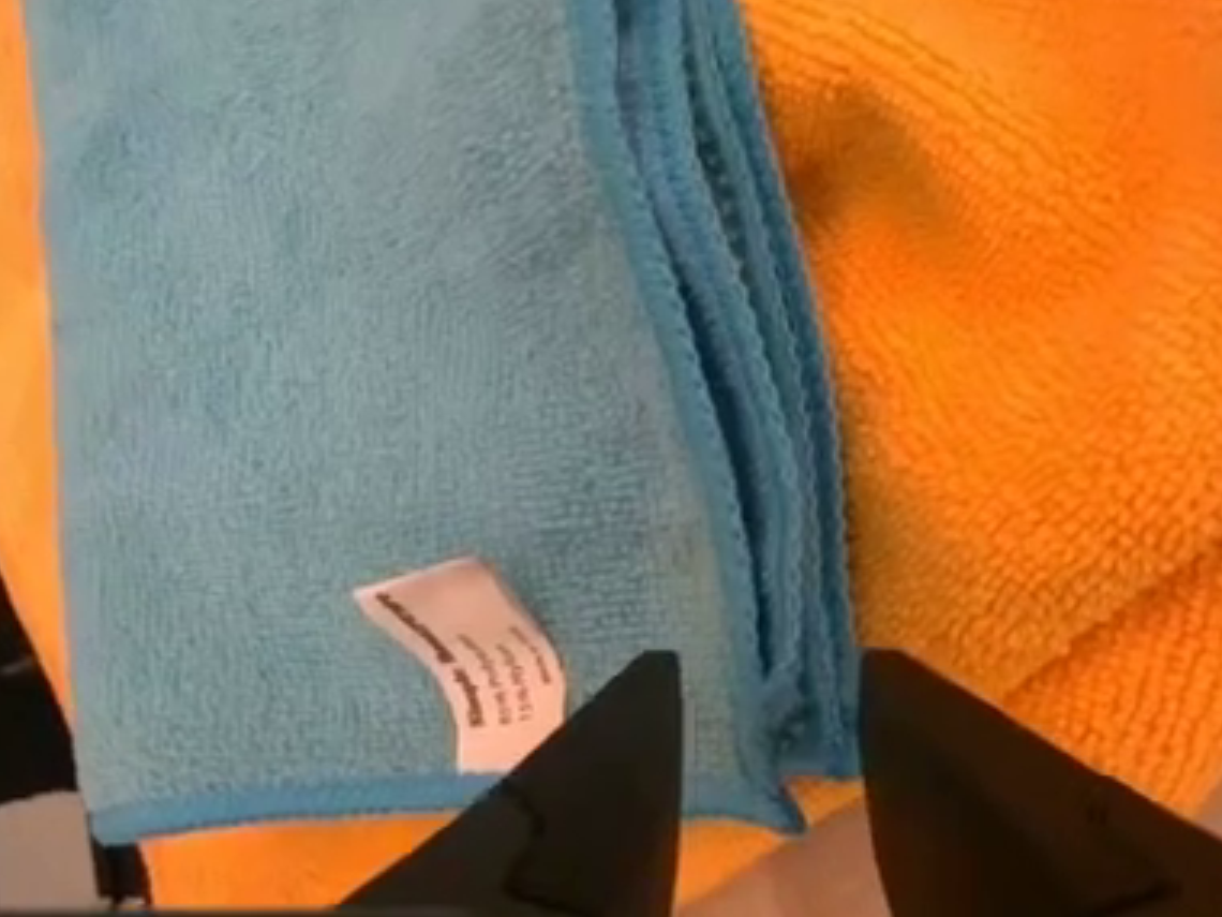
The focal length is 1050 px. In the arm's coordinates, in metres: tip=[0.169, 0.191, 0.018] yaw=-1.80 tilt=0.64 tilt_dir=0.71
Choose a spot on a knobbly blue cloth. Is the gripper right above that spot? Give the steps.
Knobbly blue cloth: at (432, 316)
Spot straight below the gripper: (828, 675)
Gap right in the picture ≈ -0.057 m
Gap up in the picture ≈ 0.045 m
Picture right, in the arm's axes = (cos(yaw), sin(yaw)) = (cos(-1.80), sin(-1.80)) = (-0.227, -0.974)
Picture up, in the arm's axes = (-sin(yaw), cos(yaw)) = (0.974, -0.227)
Move = gap right · picture right + gap up · picture up = -0.057 · (-0.227, -0.974) + 0.045 · (0.974, -0.227) = (0.057, 0.045) m
New position = tip + move = (0.169, 0.191) + (0.057, 0.045) = (0.226, 0.236) m
Distance to move = √(0.057² + 0.045²) = 0.073 m
Lined up (within 0.02 m)? 0.073 ≥ 0.02, so no
